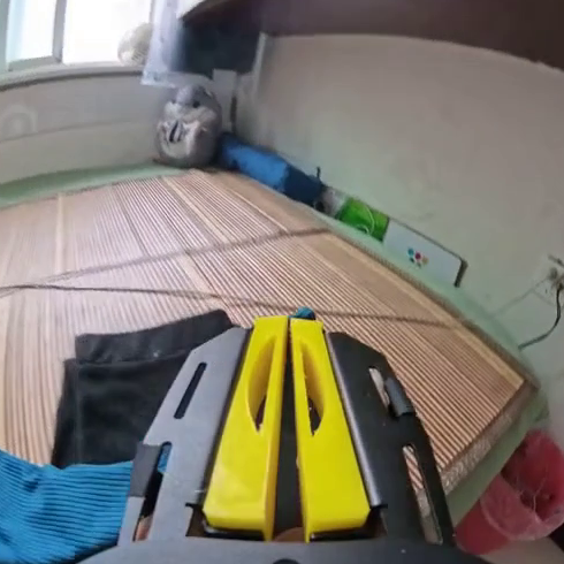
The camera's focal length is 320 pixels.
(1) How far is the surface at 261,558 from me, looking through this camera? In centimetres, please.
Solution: 4.0 centimetres
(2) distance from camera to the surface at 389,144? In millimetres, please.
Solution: 899 millimetres
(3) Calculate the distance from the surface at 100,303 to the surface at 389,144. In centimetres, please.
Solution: 86.3 centimetres
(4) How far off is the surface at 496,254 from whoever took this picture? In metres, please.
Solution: 0.694 metres
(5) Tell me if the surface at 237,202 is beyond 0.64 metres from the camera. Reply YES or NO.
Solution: YES
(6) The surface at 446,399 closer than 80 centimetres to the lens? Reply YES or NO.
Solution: YES
